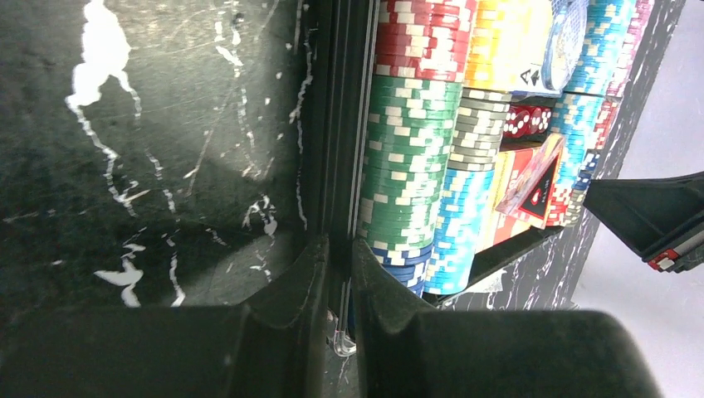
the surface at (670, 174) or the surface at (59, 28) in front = The surface at (59, 28).
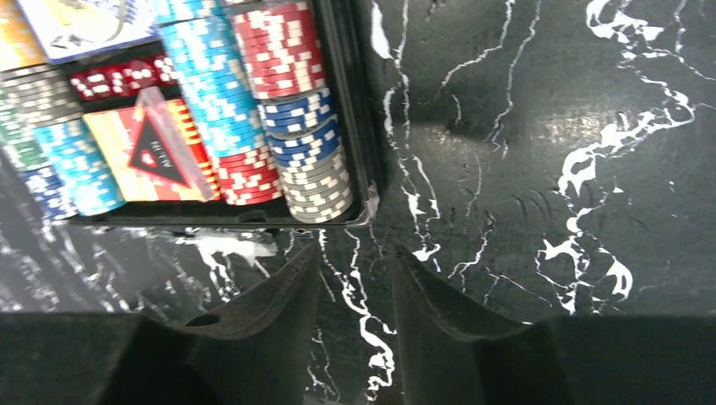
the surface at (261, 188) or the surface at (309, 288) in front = The surface at (309, 288).
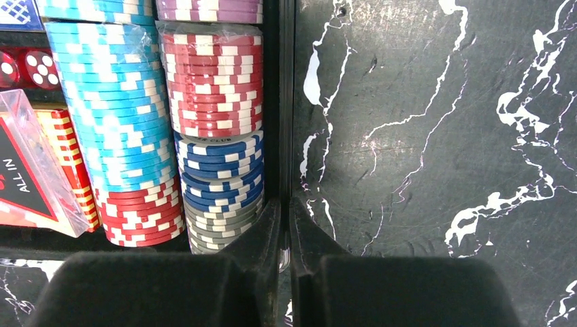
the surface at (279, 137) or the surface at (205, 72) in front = The surface at (205, 72).
